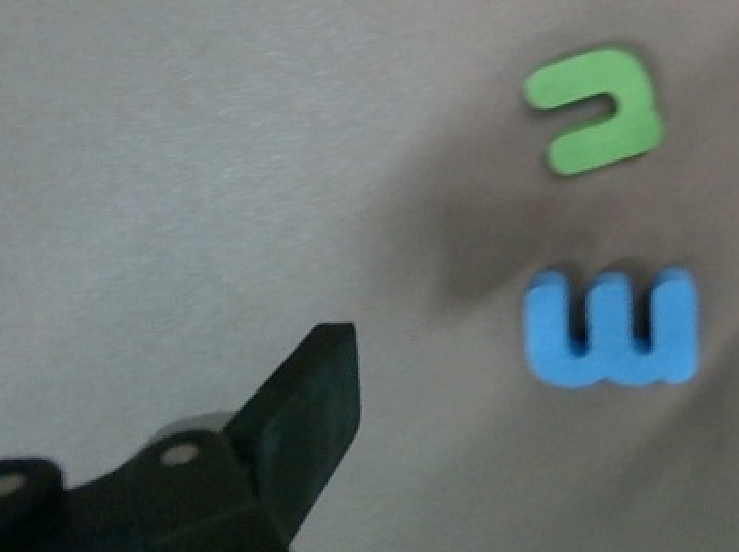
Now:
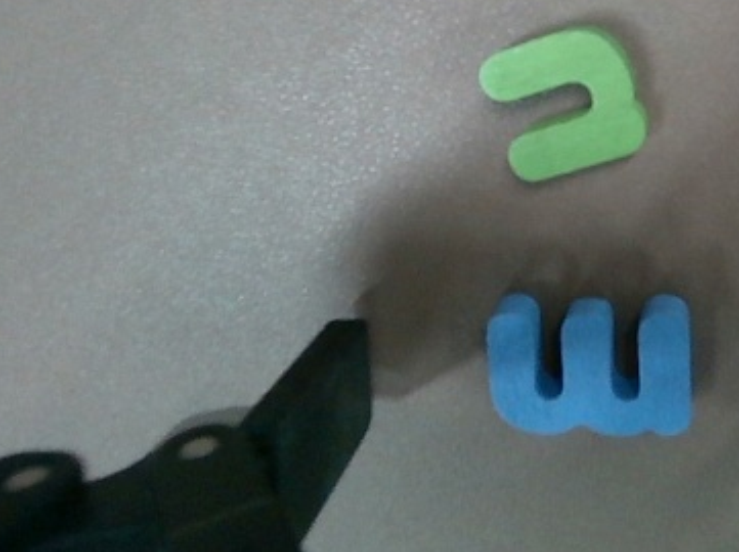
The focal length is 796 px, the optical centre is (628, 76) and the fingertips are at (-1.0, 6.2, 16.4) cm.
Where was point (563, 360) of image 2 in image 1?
[588, 325]
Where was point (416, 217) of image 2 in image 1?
[462, 206]
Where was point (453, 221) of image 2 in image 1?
[494, 208]
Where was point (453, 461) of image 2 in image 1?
[488, 415]
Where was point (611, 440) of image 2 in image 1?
[628, 389]
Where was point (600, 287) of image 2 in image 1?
[620, 260]
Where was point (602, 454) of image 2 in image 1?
[617, 405]
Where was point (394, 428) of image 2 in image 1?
[436, 387]
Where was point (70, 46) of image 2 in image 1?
[153, 61]
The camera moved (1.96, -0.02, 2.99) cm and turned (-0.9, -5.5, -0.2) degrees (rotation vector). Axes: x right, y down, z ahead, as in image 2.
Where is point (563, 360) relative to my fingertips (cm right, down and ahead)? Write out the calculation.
Same point in image 1: (588, 325)
Lens distortion: small
Without the rotation = (588, 325) rotated by (0.9, 5.5, 0.2) degrees = (664, 311)
Parallax in x = 664 - 563 = 101 px
Pixels from centre = 664 - 628 = 36 px
Depth = (focal length × move right - pixels from centre × move ahead) / parallax = (796 × 1.96 - 36 × 2.99) / 101 = (1560.16 - 107.64) / 101 = 1452.52 / 101 = 14.4 cm
Right of the camera = (x - centre x) × depth / focal length = (563 - 628) × 14.4 / 796 = -1.2 cm
Down from the camera = (y - centre y) × depth / focal length = (360 - 76) × 14.4 / 796 = 5.1 cm
Offset = (right, down, depth) - fingertips = (-1.2, 5.1, 14.4) - (-1.0, 6.2, 16.4) = (-0.2, -1.1, -2.0) cm
Between the fingers? maybe
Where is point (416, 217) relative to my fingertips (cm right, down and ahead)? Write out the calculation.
Same point in image 1: (462, 206)
Lens distortion: small
Without the rotation = (462, 206) rotated by (0.9, 5.5, 0.2) degrees = (540, 191)
Parallax in x = 540 - 416 = 124 px
Pixels from centre = 540 - 628 = -88 px
Depth = (focal length × move right - pixels from centre × move ahead) / parallax = (796 × 1.96 - (-88) × 2.99) / 124 = (1560.16 - (-263.12)) / 124 = 1823.28 / 124 = 14.7 cm
Right of the camera = (x - centre x) × depth / focal length = (416 - 628) × 14.7 / 796 = -3.9 cm
Down from the camera = (y - centre y) × depth / focal length = (217 - 76) × 14.7 / 796 = 2.6 cm
Offset = (right, down, depth) - fingertips = (-3.9, 2.6, 14.7) - (-1.0, 6.2, 16.4) = (-2.9, -3.6, -1.7) cm
Between the fingers? no
